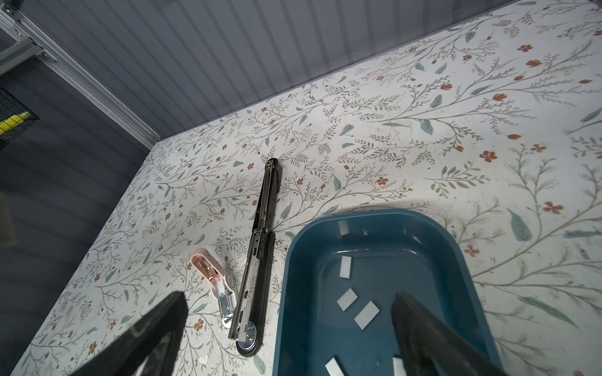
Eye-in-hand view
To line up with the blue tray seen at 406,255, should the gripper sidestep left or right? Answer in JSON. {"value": "right"}
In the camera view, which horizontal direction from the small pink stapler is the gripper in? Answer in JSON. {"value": "right"}
